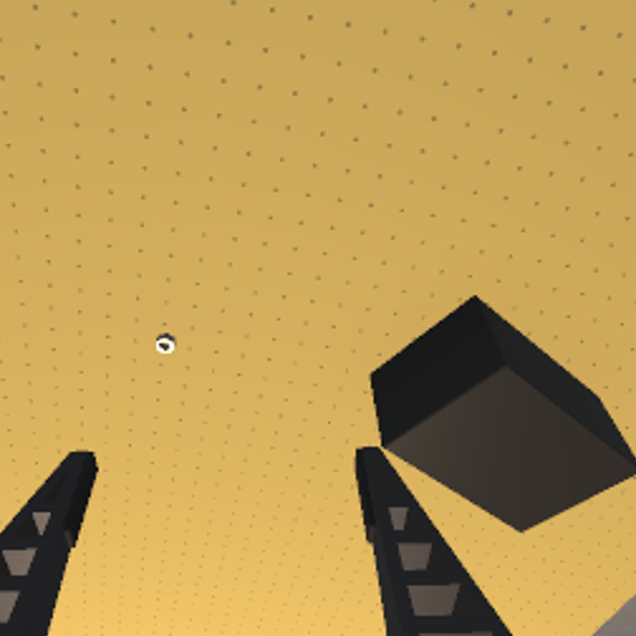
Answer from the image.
Query: From this vantage point, how far off is the spot at <485, 175>?
Result: 264 millimeters.
Query: From this vantage point, how far off is the box located at <498, 420>?
Result: 290 millimeters.
Query: From this vantage point, how far off is the spot at <629, 369>?
Result: 348 millimeters.
Query: From this vantage point, how far off is the spot at <278, 632>?
Result: 541 millimeters.
Query: From this vantage point, how far off is the spot at <107, 377>?
Result: 333 millimeters.
Query: From this vantage point, how far off is the spot at <488, 500>?
Result: 331 millimeters.
